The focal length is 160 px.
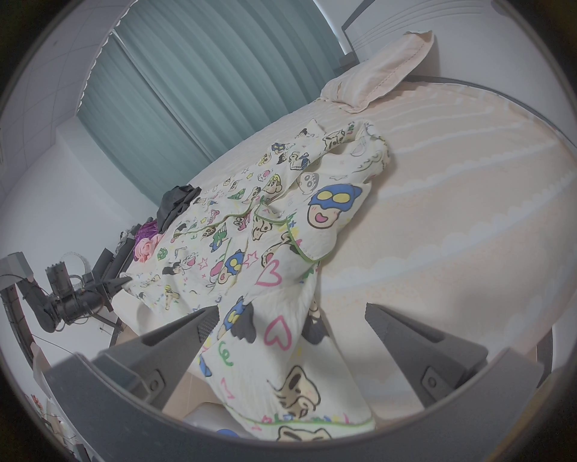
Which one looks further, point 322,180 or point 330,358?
point 322,180

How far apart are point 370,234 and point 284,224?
3.33 inches

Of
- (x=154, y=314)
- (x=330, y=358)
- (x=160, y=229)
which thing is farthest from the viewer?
(x=160, y=229)

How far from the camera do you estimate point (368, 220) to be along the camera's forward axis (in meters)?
0.14

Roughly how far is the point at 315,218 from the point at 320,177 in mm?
99

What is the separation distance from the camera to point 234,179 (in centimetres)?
44.8

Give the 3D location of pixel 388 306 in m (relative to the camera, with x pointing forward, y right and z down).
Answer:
(0.088, 0.068, 0.051)

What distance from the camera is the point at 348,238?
138mm

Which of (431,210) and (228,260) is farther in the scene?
(228,260)

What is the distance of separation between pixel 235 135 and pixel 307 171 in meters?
1.63

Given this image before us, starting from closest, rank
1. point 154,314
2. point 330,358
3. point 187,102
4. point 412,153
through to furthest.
point 330,358, point 412,153, point 154,314, point 187,102

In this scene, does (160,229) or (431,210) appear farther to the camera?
(160,229)

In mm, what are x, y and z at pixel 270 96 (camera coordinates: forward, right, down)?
(1166, -172, -1270)

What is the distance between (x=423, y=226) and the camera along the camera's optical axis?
105 millimetres

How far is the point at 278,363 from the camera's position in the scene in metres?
0.09

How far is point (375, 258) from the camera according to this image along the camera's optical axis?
113 millimetres

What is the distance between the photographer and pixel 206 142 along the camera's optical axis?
4.844 ft

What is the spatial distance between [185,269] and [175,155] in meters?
2.07

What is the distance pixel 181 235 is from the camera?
1.246 feet

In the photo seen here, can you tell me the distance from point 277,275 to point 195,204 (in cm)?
49.3

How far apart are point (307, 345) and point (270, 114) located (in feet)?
5.66

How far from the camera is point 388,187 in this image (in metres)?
0.15

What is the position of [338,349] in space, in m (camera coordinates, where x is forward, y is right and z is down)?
(0.086, 0.034, 0.079)
